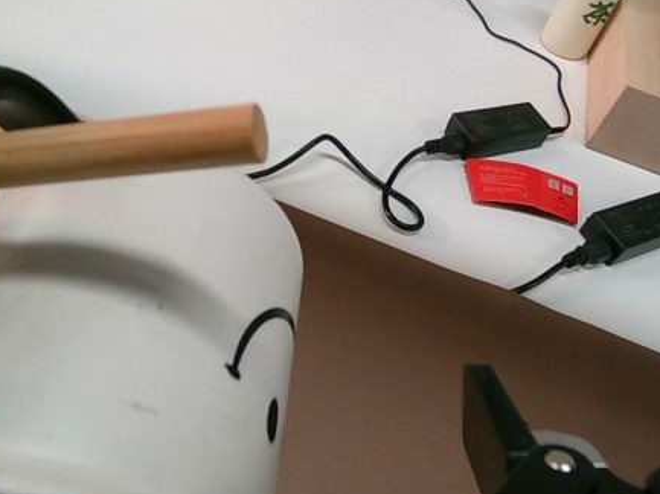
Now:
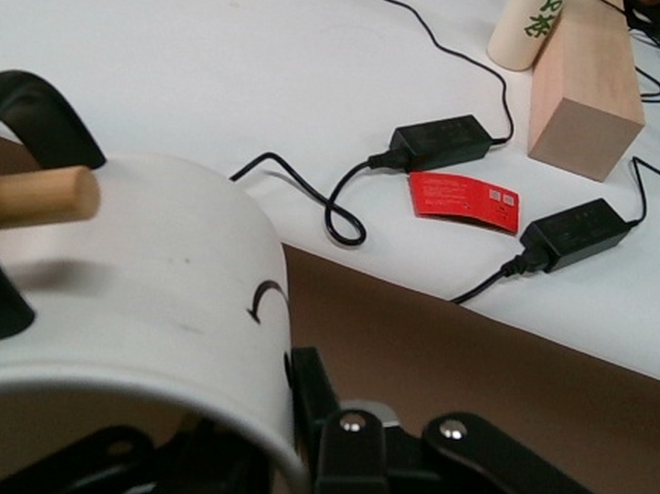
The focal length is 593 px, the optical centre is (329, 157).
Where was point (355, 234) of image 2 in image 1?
[413, 219]
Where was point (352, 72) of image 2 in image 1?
[405, 56]
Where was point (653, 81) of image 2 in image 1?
out of view
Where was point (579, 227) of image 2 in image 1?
[643, 220]
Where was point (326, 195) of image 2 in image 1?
[383, 180]
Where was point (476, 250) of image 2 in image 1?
[535, 240]
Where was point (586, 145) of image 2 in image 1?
[648, 136]
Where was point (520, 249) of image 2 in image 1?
[581, 240]
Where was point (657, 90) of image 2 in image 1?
out of view
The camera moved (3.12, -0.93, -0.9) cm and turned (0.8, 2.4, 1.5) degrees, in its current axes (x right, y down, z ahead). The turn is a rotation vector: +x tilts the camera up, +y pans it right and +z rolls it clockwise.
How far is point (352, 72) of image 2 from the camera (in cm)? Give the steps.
In image 1: (405, 56)
Lens distortion: small
Corrected for the turn = (405, 56) rotated by (-0.8, -2.4, -1.5) degrees = (377, 63)
Shift in x = 377 - 352 = 25 px
Pixels from centre = 377 - 329 = 48 px
Depth = (focal length * move right - pixels from centre * move ahead) / shift = (593 * 3.12 - 48 * (-0.9)) / 25 = (1850.16 - (-43.2)) / 25 = 1893.36 / 25 = 75.7 cm
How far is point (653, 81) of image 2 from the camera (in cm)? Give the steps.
In image 1: out of view, so can't triangulate
Estimated depth ~ 89.6 cm
